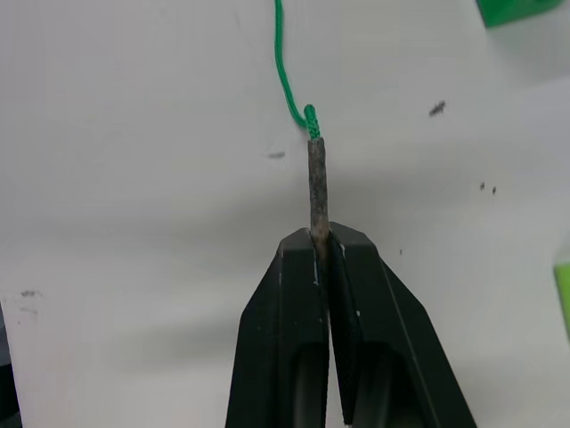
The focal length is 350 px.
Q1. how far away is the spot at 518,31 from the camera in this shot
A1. About 13.4 cm.

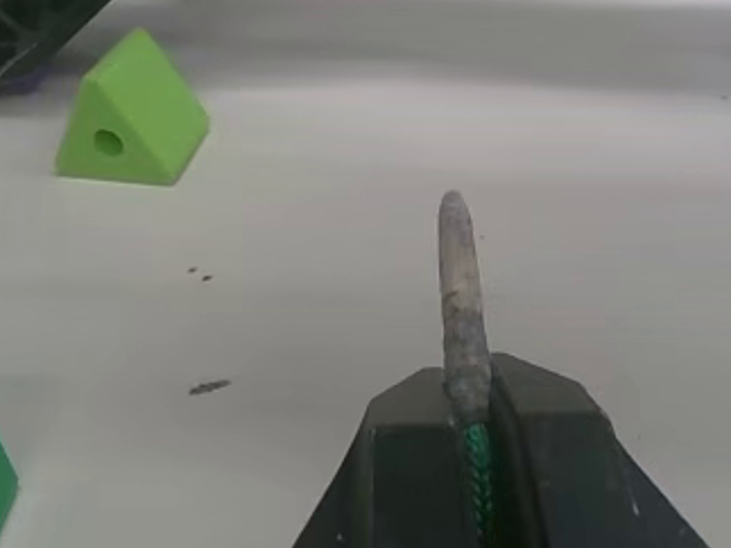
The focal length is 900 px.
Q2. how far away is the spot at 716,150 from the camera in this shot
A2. About 22.8 cm.

